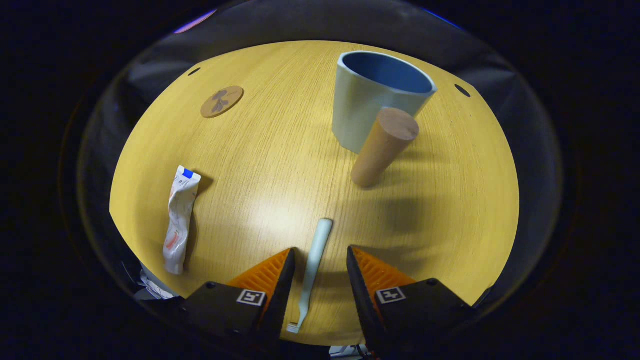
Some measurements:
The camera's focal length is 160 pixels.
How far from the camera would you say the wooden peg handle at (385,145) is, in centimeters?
The wooden peg handle at (385,145) sits about 7.4 centimeters away.

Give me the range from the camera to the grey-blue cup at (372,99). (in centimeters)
About 8.8 centimeters from the camera.

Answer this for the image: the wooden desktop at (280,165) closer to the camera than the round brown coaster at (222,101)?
yes

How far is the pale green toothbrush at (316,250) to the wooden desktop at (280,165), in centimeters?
Approximately 10.1 centimeters.

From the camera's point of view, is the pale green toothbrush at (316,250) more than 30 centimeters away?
no

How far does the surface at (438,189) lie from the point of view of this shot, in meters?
0.155 meters from the camera.

